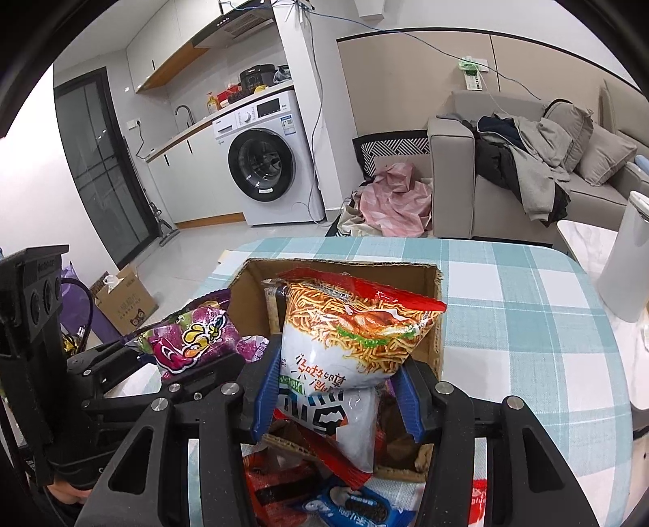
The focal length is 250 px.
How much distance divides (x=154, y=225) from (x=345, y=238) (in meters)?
2.892

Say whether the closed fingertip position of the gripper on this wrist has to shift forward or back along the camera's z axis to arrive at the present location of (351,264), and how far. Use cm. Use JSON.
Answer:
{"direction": "forward", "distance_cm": 8.8}

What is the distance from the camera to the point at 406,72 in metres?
1.300

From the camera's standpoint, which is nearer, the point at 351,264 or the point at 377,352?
the point at 377,352

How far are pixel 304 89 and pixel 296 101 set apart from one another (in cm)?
9.2

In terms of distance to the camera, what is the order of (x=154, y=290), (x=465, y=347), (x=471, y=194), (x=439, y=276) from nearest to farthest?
(x=439, y=276), (x=465, y=347), (x=471, y=194), (x=154, y=290)

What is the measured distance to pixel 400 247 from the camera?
410mm

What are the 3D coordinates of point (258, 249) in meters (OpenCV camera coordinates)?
(-0.170, -0.070, 0.528)

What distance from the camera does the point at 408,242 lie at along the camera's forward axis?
0.415 metres

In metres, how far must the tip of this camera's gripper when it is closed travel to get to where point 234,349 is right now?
0.061

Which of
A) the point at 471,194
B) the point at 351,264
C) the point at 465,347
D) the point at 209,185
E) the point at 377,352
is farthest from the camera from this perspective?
the point at 209,185

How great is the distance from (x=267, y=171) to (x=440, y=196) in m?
1.183

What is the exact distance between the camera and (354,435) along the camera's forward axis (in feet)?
0.301

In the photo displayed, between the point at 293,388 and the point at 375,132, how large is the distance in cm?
206.3

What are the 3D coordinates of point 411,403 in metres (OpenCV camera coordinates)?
(0.026, 0.042, 0.075)

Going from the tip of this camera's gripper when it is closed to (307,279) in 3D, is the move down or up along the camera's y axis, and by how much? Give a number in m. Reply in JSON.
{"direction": "up", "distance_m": 0.037}

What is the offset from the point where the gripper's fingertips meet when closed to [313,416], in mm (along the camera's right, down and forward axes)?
(-11, 21, -36)

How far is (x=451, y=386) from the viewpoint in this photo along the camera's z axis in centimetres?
7.4

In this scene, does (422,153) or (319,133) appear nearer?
(319,133)

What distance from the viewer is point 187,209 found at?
2276 millimetres

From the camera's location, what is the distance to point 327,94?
1.201 m

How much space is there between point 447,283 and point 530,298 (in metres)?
0.127

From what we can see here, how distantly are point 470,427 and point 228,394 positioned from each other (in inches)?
2.97

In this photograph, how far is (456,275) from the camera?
0.331 meters

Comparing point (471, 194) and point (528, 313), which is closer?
point (528, 313)

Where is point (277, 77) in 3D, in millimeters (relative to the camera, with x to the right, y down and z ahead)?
(-366, -1267, 1135)

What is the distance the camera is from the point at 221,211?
2111 millimetres
